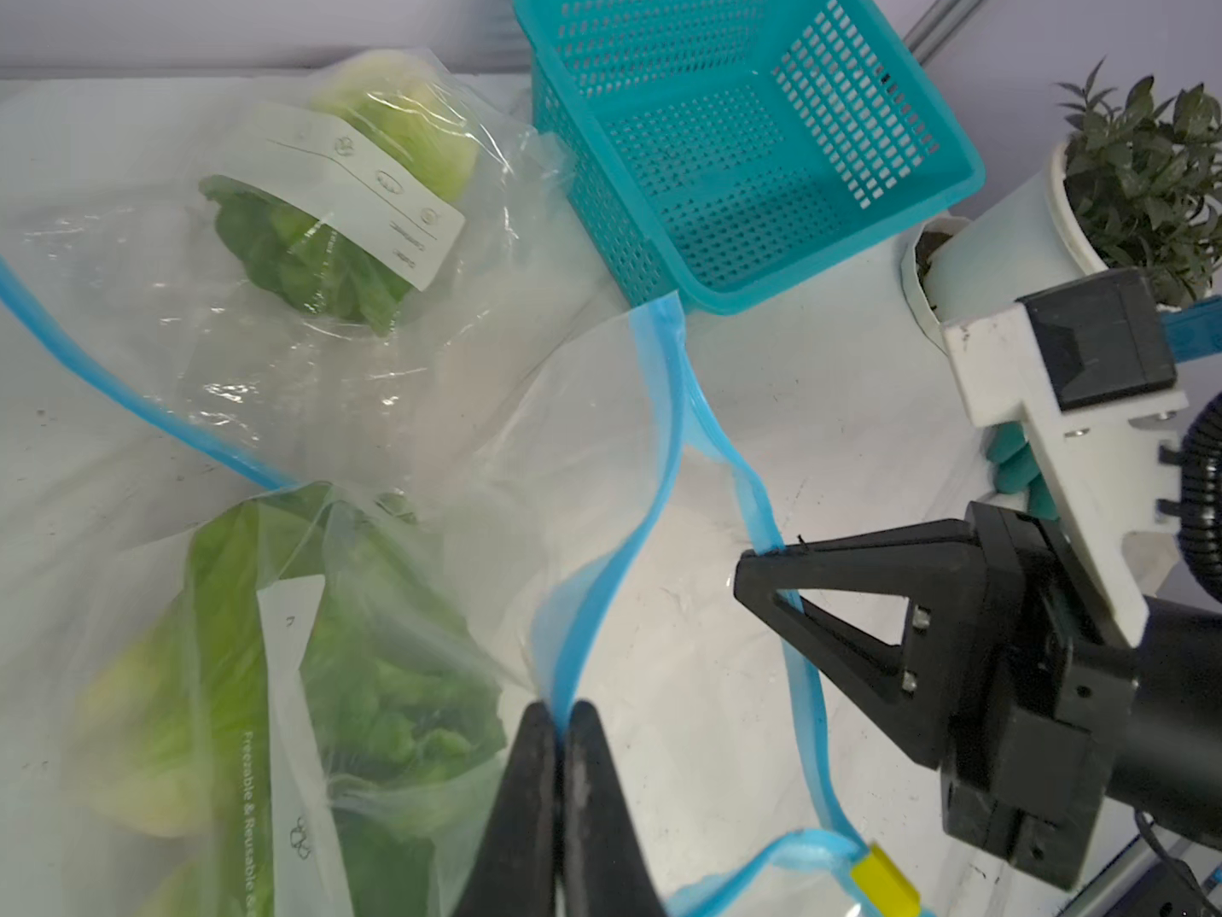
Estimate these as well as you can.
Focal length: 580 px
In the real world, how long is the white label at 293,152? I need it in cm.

around 13.6 centimeters

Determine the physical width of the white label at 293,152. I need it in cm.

around 5.0 centimeters

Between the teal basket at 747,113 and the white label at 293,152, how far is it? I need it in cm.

around 44.5 centimeters

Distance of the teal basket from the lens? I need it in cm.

around 57.4 centimeters

